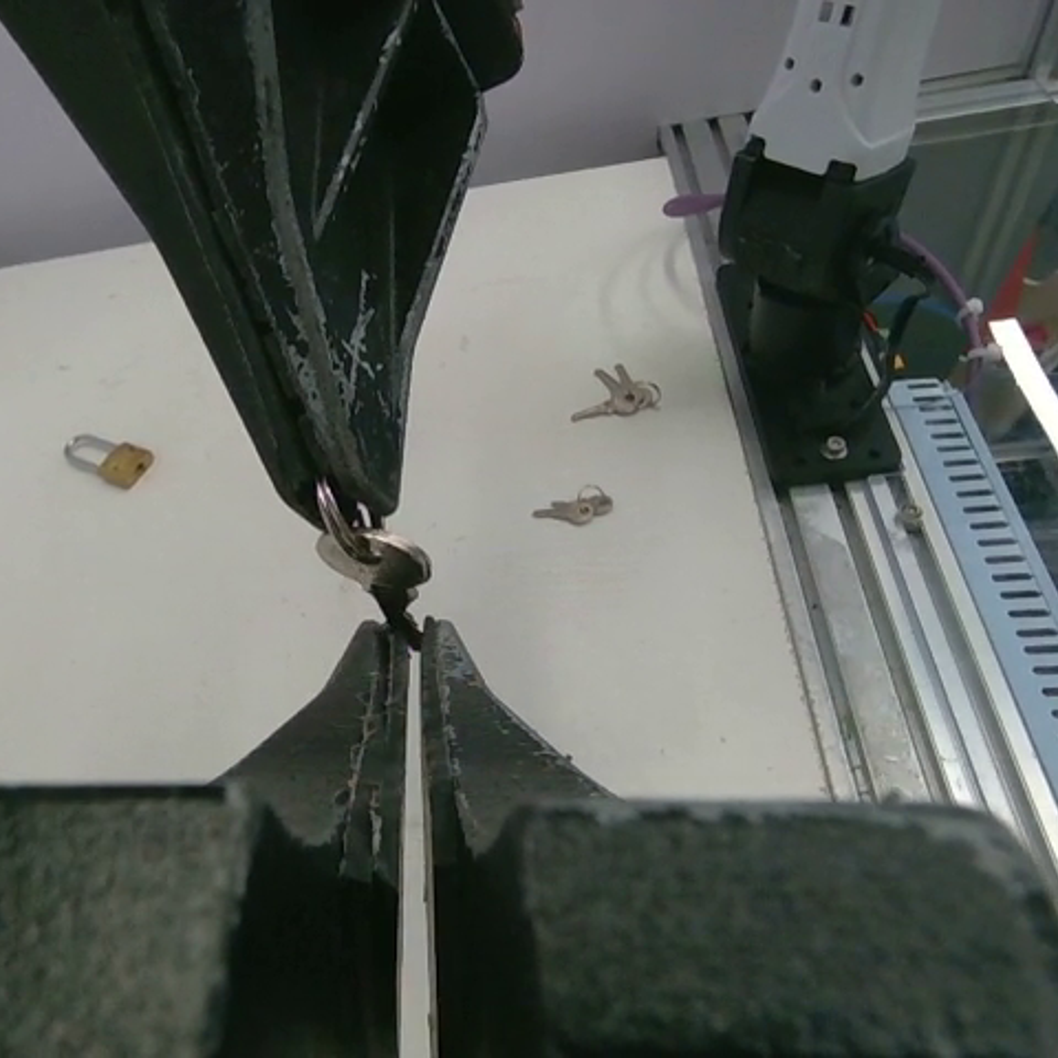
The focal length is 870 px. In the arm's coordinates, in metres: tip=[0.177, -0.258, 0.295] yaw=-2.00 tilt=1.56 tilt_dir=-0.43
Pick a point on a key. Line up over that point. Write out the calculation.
Key: pixel (631, 395)
Going straight down, the gripper lands at: (415, 642)
Gap right in the image: about 0.076 m
Gap up in the image: about 0.339 m
Image right, in the arm's axes = (cos(yaw), sin(yaw)) = (cos(-2.00), sin(-2.00)) = (-0.416, -0.909)
Image up, in the arm's axes = (-sin(yaw), cos(yaw)) = (0.909, -0.416)
Move = gap right * image right + gap up * image up = 0.076 * (-0.416, -0.909) + 0.339 * (0.909, -0.416) = (0.277, -0.210) m
Target = tip + move = (0.177, -0.258) + (0.277, -0.210) = (0.454, -0.468) m
Length of the move = sqrt(0.277^2 + (-0.210)^2) = 0.348 m
Already lined up (within 0.02 m)? 0.348 >= 0.02, so no
